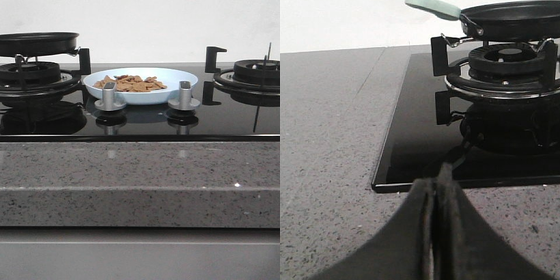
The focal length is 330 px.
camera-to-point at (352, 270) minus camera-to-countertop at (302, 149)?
-26.2 cm.
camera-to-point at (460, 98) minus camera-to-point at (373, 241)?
31.8 cm.
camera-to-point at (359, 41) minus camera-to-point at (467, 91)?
30.6 cm.
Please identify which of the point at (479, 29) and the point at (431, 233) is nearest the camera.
The nearer one is the point at (431, 233).
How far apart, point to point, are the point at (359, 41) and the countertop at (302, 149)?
Just about 43.6 cm.
